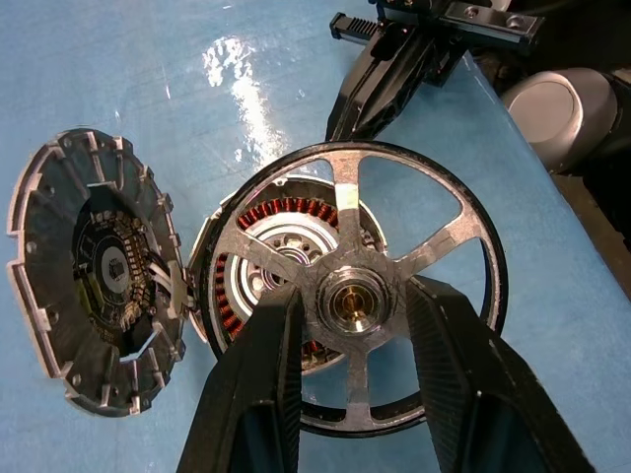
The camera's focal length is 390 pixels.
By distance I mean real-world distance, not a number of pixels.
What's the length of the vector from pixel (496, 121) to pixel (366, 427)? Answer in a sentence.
The real-world distance between pixel (496, 121) and pixel (366, 427) is approximately 22.1 cm.
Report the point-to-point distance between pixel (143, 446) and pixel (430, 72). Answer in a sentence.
The real-world distance between pixel (143, 446) and pixel (430, 72) is approximately 25.9 cm.
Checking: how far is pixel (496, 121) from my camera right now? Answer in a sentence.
Pixel (496, 121) appears at a camera distance of 25.3 cm.
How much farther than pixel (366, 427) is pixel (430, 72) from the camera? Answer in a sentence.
Pixel (430, 72) is more remote from the camera than pixel (366, 427) by 11.1 cm.
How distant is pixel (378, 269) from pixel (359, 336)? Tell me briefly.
Straight-line distance, pixel (359, 336) to pixel (378, 269): 1.9 cm.
